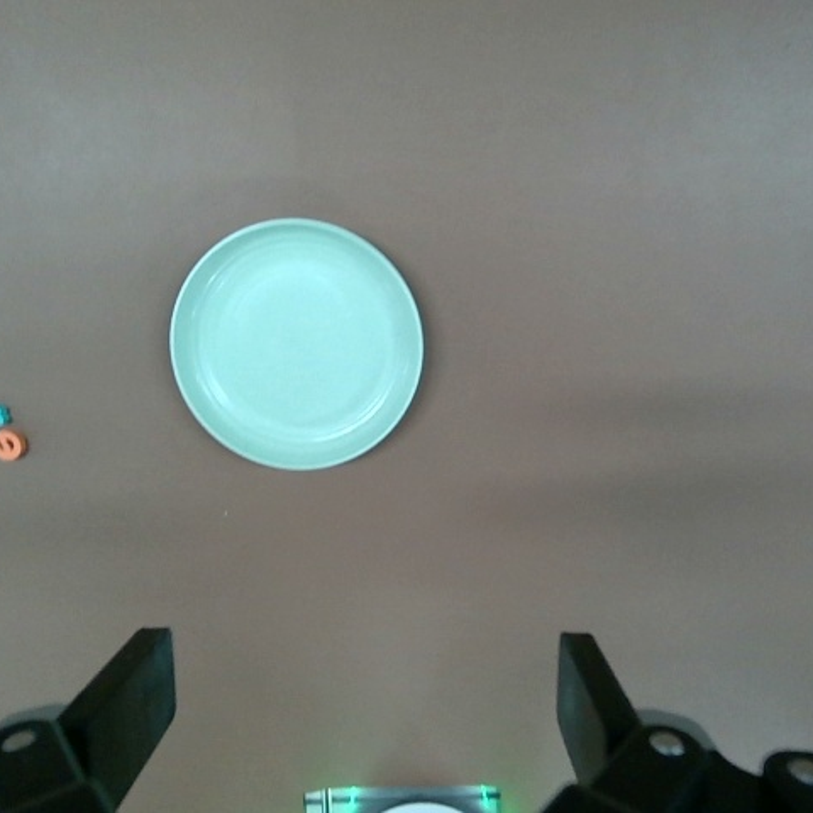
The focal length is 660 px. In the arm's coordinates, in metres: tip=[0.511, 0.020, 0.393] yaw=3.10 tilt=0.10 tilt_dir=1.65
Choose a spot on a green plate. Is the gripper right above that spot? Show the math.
Green plate: at (297, 344)
Spot straight below the gripper: (391, 381)
Offset right in the picture ≈ -0.076 m
Offset up in the picture ≈ 0.031 m
Picture right, in the arm's axes = (cos(yaw), sin(yaw)) = (cos(3.10), sin(3.10)) = (-0.999, 0.042)
Picture up, in the arm's axes = (-sin(yaw), cos(yaw)) = (-0.042, -0.999)
Move = offset right × picture right + offset up × picture up = -0.076 × (-0.999, 0.042) + 0.031 × (-0.042, -0.999) = (0.075, -0.034) m
Target = tip + move = (0.511, 0.020) + (0.075, -0.034) = (0.586, -0.014) m
Distance to move = √(0.075² + (-0.034)²) = 0.082 m
Lined up (within 0.02 m)? 0.082 ≥ 0.02, so no
